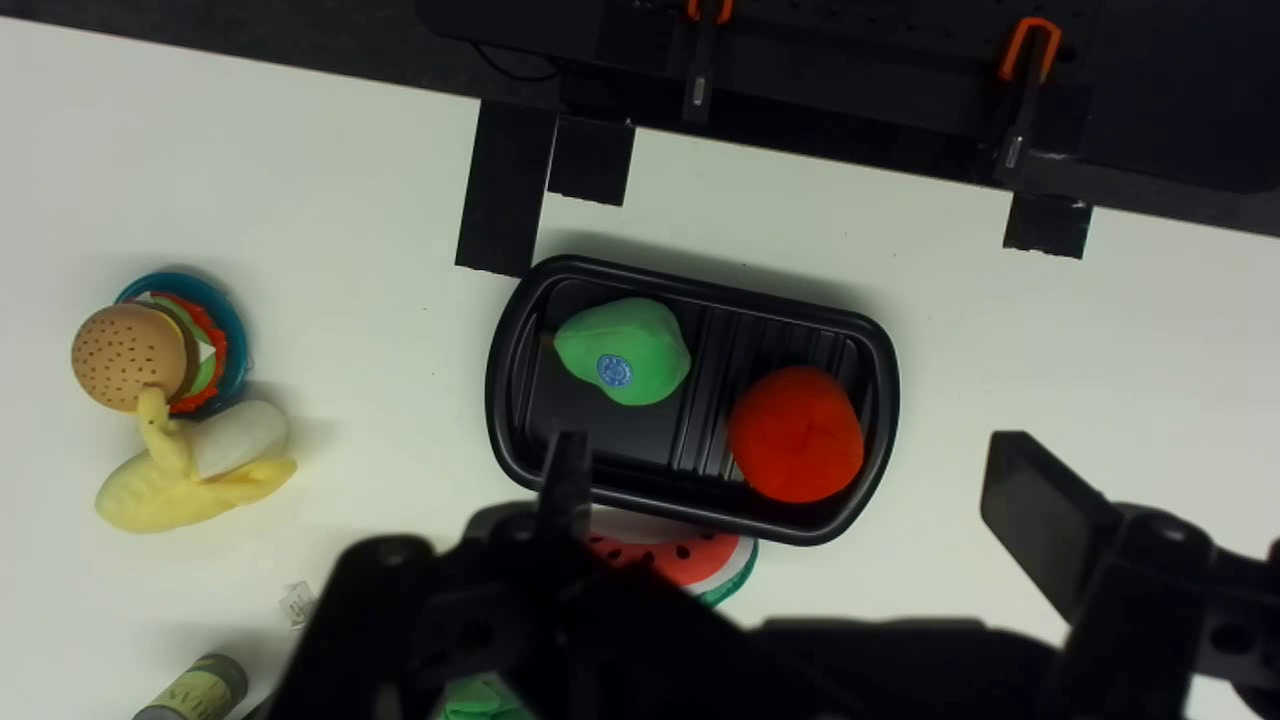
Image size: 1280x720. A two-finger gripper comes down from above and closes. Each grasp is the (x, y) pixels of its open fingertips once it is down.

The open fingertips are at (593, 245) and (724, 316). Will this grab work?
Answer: No

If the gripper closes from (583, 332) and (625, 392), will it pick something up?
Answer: No

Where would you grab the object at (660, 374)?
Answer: [[557, 319], [687, 385]]

